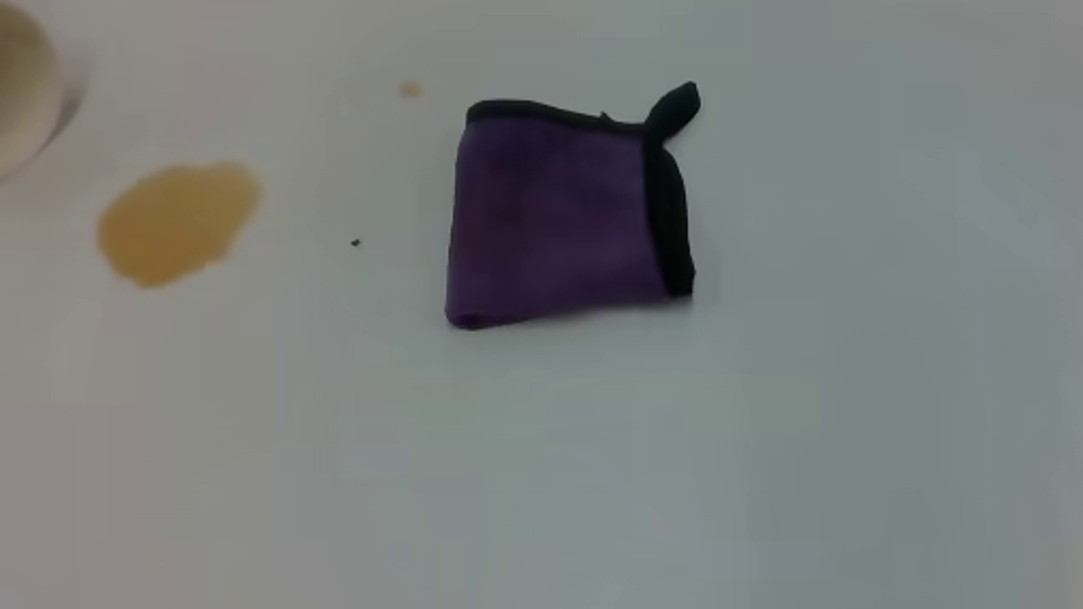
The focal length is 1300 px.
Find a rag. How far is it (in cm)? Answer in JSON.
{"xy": [562, 244], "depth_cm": 56.5}
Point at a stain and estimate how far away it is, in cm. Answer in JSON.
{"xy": [176, 221], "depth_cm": 59.0}
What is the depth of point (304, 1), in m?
0.663
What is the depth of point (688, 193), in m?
0.599
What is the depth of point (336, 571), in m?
0.504
